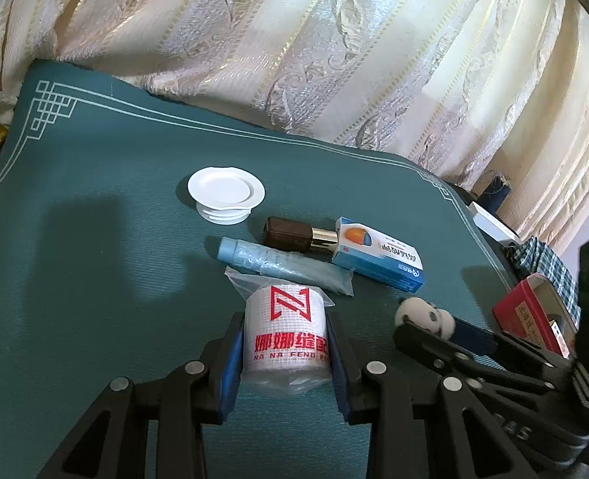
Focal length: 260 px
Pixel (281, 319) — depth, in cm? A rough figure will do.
10cm

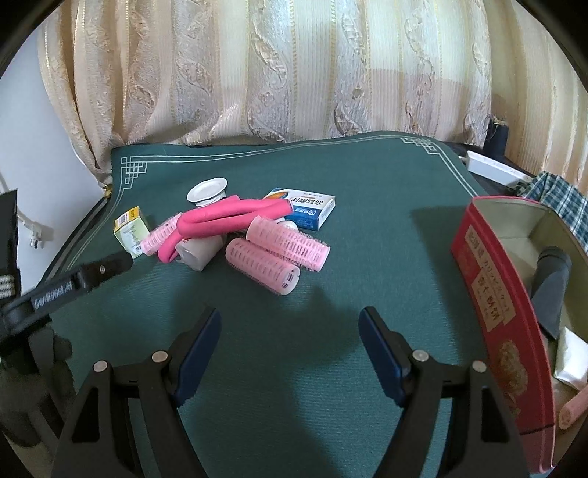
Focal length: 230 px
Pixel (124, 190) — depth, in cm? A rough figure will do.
44cm

